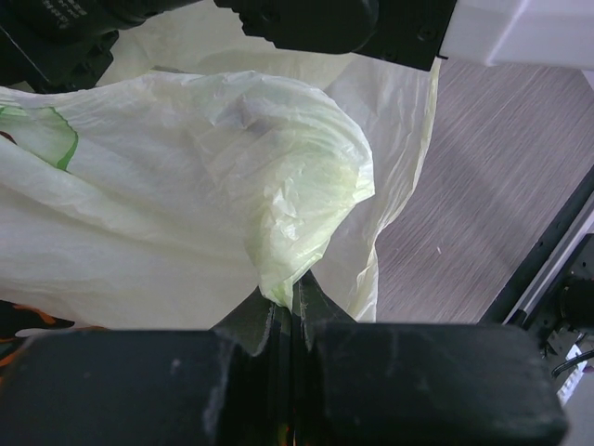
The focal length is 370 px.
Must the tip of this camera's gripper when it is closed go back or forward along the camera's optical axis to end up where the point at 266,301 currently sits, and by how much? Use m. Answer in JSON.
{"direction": "back", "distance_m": 0.050}

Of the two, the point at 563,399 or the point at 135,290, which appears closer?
the point at 135,290

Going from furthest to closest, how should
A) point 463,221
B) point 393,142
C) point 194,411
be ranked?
point 463,221
point 393,142
point 194,411

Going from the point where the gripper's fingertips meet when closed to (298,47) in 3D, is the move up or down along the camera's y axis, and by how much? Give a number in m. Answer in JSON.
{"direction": "up", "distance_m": 0.074}

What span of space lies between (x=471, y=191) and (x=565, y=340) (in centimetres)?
22.1

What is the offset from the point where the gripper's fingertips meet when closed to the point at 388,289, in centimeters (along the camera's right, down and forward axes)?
(9.6, 4.8, 22.5)

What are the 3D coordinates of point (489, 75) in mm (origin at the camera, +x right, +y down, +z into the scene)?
(233, -182, 439)

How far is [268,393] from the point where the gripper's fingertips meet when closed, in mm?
94

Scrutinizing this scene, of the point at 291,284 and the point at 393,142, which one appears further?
the point at 393,142

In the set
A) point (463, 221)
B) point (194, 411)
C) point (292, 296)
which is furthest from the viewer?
point (463, 221)

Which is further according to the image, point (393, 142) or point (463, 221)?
point (463, 221)

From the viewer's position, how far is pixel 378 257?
1.220 feet

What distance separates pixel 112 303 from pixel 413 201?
11.77 inches

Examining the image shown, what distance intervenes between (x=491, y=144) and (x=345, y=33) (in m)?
0.398

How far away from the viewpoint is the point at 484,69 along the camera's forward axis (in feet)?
1.435

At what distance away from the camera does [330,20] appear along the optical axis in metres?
0.102

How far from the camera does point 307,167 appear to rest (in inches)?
4.59

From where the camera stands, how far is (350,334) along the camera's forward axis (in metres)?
0.034

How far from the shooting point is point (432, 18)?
0.105 meters

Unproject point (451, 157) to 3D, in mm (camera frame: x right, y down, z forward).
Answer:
(174, -77, 412)

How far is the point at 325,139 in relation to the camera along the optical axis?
0.118m

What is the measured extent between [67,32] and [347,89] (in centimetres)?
23.1

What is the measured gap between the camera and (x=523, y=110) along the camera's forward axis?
45.6 cm

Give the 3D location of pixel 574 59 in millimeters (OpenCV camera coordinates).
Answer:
(85, -51, 111)

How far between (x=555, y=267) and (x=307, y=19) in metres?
0.494

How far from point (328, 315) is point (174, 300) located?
192mm

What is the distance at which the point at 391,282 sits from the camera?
376mm
